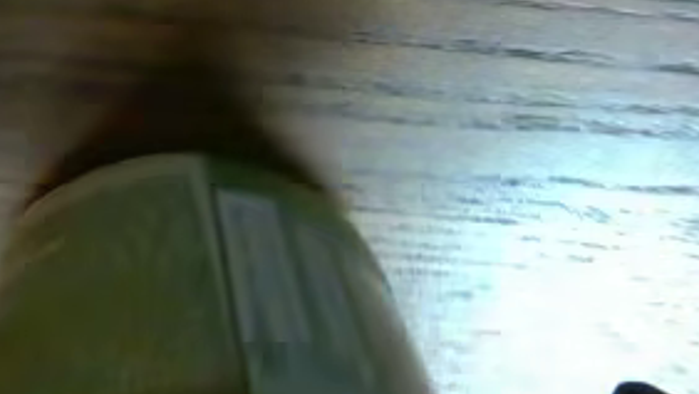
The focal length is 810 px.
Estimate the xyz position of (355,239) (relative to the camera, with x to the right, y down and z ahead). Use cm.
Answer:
(0.0, 0.6, 12.7)

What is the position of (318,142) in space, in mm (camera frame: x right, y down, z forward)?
(-5, -8, 122)

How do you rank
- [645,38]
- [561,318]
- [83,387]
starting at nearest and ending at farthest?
[83,387], [645,38], [561,318]

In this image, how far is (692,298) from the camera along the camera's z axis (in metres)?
0.16

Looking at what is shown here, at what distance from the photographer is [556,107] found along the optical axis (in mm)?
128

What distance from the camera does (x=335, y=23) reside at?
112 millimetres

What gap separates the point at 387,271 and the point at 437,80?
0.04 m

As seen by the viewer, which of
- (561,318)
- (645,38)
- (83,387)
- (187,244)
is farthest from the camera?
(561,318)

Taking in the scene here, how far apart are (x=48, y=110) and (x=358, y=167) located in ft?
0.15

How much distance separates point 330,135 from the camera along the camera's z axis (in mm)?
122

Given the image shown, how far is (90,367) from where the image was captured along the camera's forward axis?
79mm

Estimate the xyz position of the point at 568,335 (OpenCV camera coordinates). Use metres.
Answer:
(0.038, 0.025, 0.155)

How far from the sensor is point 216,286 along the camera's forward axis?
9.1cm

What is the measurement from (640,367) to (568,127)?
0.06 m

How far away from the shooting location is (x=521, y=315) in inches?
5.91

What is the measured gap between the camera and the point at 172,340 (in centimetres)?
8.2

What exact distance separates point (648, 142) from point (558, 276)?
27mm

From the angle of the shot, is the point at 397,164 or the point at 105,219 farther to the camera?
the point at 397,164

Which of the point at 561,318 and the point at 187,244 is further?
the point at 561,318

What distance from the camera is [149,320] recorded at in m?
0.09

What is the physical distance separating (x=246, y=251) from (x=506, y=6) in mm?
51

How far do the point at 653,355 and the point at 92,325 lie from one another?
0.373ft

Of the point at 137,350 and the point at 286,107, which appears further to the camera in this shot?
the point at 286,107
